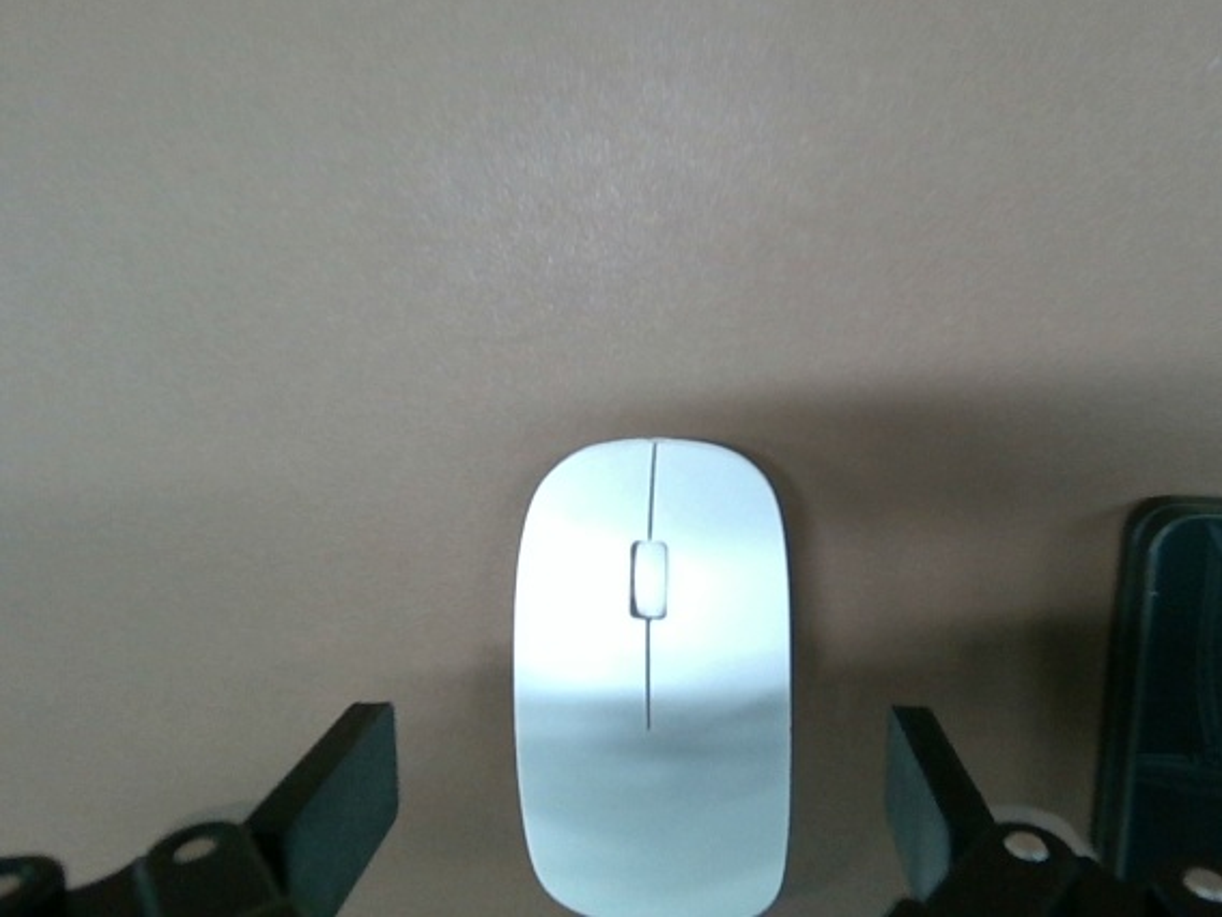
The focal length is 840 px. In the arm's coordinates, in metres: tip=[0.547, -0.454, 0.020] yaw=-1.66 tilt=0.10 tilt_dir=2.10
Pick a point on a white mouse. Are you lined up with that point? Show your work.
White mouse: pixel (648, 672)
Going straight down, the gripper lands at: (645, 717)
Error right in the picture ≈ 0.000 m
Error up in the picture ≈ 0.009 m
Picture right, in the arm's axes = (cos(yaw), sin(yaw)) = (cos(-1.66), sin(-1.66)) = (-0.089, -0.996)
Picture up, in the arm's axes = (-sin(yaw), cos(yaw)) = (0.996, -0.089)
Move = error right * picture right + error up * picture up = 0.000 * (-0.089, -0.996) + 0.009 * (0.996, -0.089) = (0.009, -0.001) m
Target = tip + move = (0.547, -0.454) + (0.009, -0.001) = (0.556, -0.455) m
Length of the move = sqrt(0.009^2 + (-0.001)^2) = 0.009 m
Lined up (within 0.02 m)? 0.009 < 0.02, so yes
